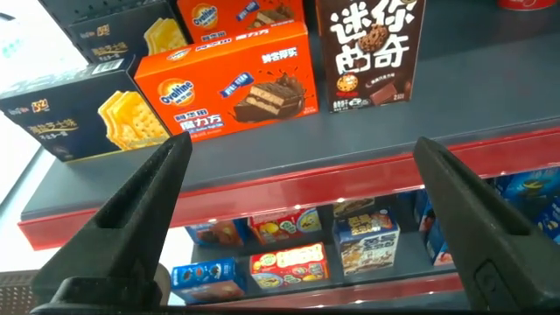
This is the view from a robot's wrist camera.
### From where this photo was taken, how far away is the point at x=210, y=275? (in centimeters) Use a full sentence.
Relative to the camera, the point at x=210, y=275 sits at a depth of 58.1 cm.

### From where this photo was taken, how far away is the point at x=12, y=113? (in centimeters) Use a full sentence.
Relative to the camera, the point at x=12, y=113 sits at a depth of 31.4 cm.

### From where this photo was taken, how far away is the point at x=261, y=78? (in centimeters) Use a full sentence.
Relative to the camera, the point at x=261, y=78 sits at a depth of 29.0 cm.

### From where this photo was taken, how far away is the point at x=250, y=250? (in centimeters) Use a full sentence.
Relative to the camera, the point at x=250, y=250 sits at a depth of 68.2 cm.

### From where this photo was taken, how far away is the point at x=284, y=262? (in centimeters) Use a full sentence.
Relative to the camera, the point at x=284, y=262 sits at a depth of 56.1 cm.

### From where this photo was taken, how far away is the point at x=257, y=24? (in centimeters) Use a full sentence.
Relative to the camera, the point at x=257, y=24 sits at a depth of 42.6 cm.

